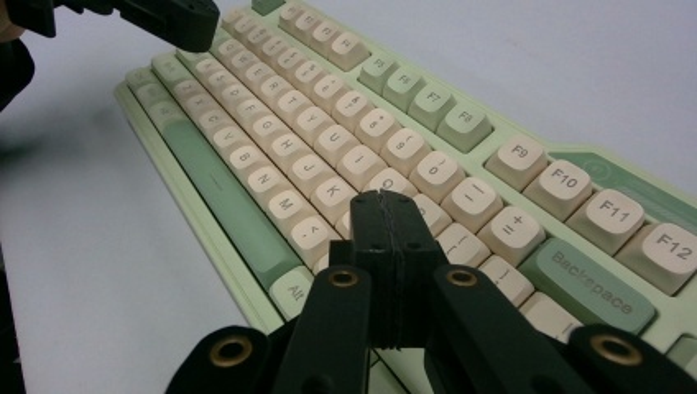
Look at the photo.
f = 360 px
- grip width for the green space bar: 1.7 centimetres
- farther object (the green space bar | the keyboard): The keyboard
